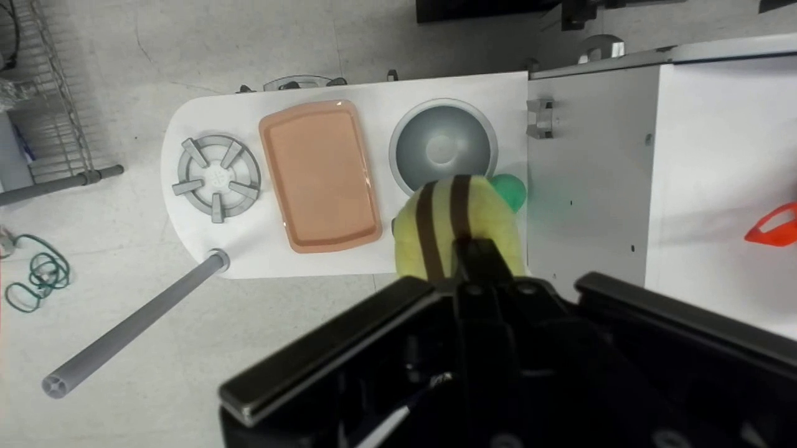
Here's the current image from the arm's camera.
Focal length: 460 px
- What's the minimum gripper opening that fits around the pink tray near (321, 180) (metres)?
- The pink tray near (321, 180): about 0.150 metres.
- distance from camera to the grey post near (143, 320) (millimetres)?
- It's roughly 564 millimetres from the lens.
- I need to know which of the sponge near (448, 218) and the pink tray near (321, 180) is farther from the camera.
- The pink tray sits farther back.
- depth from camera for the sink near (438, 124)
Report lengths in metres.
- Its depth is about 0.695 metres.
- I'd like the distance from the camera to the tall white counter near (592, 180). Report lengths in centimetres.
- Approximately 41.9 centimetres.
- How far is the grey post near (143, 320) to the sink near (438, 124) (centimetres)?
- That's roughly 48.2 centimetres.
